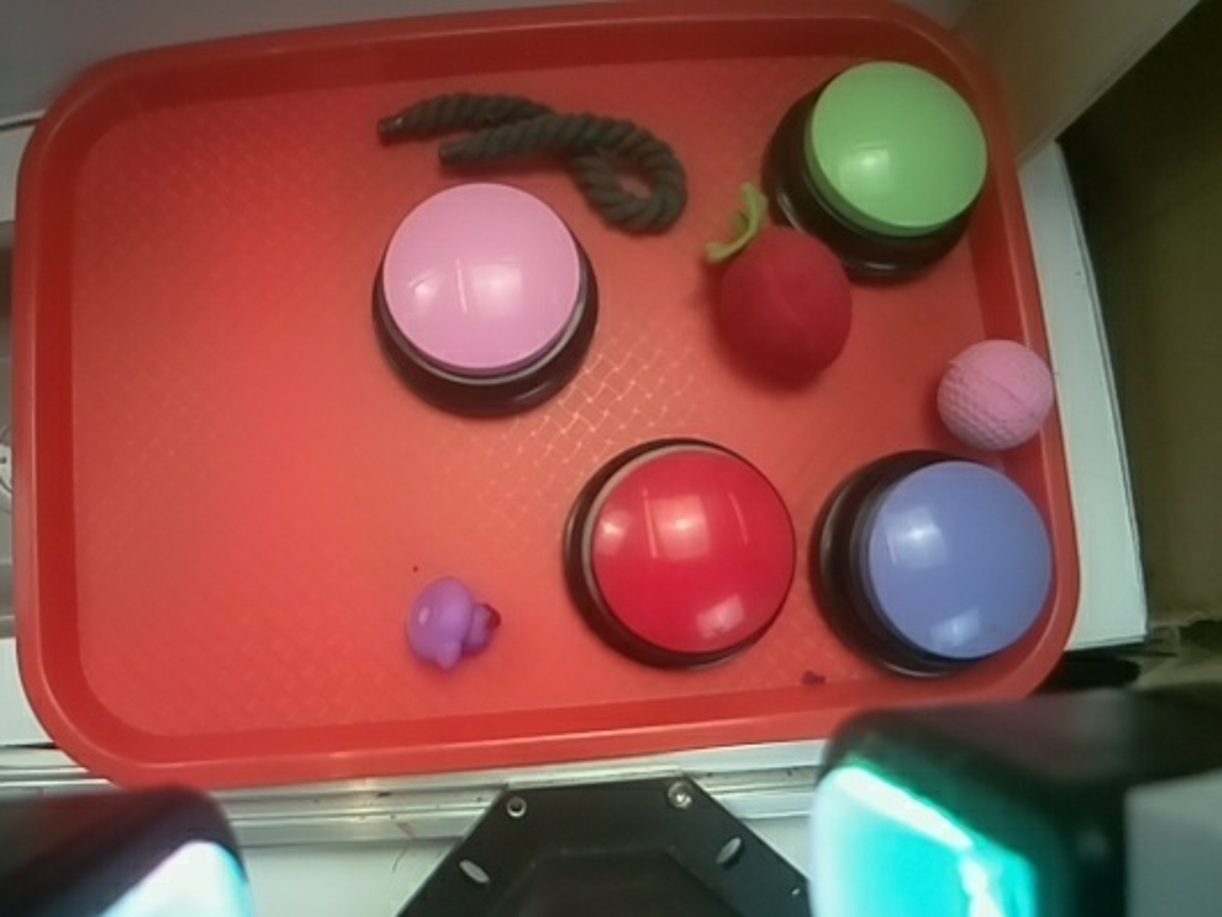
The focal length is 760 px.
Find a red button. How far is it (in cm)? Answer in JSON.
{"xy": [683, 552], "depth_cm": 26.4}
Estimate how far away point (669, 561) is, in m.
0.26
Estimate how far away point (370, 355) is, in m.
0.30
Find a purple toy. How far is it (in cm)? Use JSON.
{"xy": [446, 621], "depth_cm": 26.7}
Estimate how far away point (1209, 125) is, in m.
0.26
